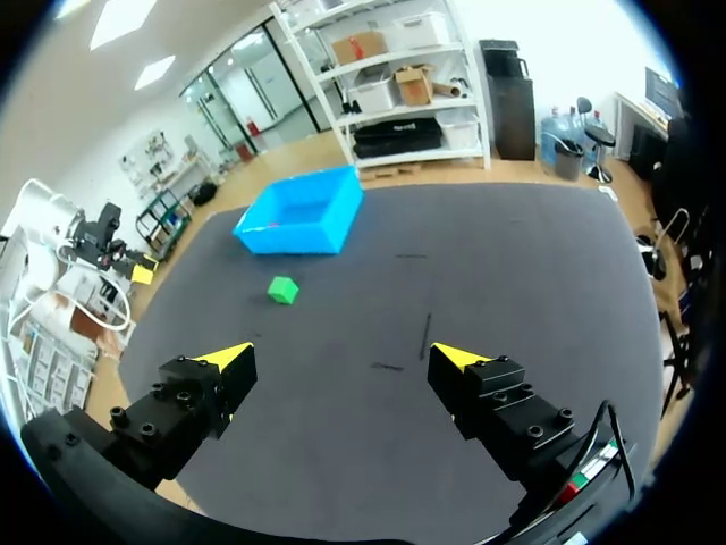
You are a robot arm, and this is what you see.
Q: Am I right that the green cube at (x=281, y=291) is closer to the camera than point (x=266, y=81), or not?
[a] Yes [b] No
A: [a] Yes
Q: If you measured straight from point (x=401, y=133) to the green cube at (x=281, y=291) with a ruler, what would you get?
[a] 1.23 meters [b] 0.88 meters [c] 1.72 meters [d] 0.62 meters
A: [c] 1.72 meters
Q: Which has the lower depth value, point (x=230, y=145) or point (x=401, y=133)?
[a] point (x=401, y=133) [b] point (x=230, y=145)
A: [a] point (x=401, y=133)
Q: Estimate the camera's range to point (x=221, y=216).
[a] 0.72 meters [b] 1.16 meters
A: [a] 0.72 meters
Q: What distance is point (x=284, y=139) from the camera at?
[a] 6.00 meters [b] 10.04 meters [c] 3.58 meters [d] 2.14 meters
A: [c] 3.58 meters
Q: Need the farther of point (x=254, y=69) and point (x=416, y=263) from the camera.
[a] point (x=416, y=263) [b] point (x=254, y=69)
A: [b] point (x=254, y=69)
Q: Compute the norm of the vector from point (x=230, y=145) to point (x=221, y=216).
[a] 2.15 meters [b] 3.02 meters [c] 4.23 meters
A: [c] 4.23 meters
